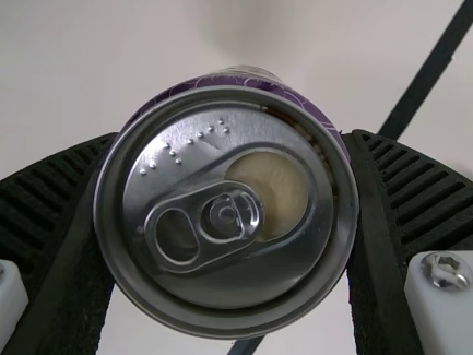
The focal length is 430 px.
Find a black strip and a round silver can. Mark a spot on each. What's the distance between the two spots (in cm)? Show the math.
Black strip: at (438, 59), depth: about 35.8 cm
Round silver can: at (227, 192), depth: about 8.8 cm
Difference across the image: about 16.3 cm
Depth difference = 35.8 - 8.8 = 27.0 cm
Straight-line distance = sqrt(difference across the image^2 + depth difference^2) = sqrt(16.3^2 + 27.0^2) = 31.5 cm
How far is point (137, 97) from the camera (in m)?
0.312
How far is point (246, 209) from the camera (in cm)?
8.8
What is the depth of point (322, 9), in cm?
33.7
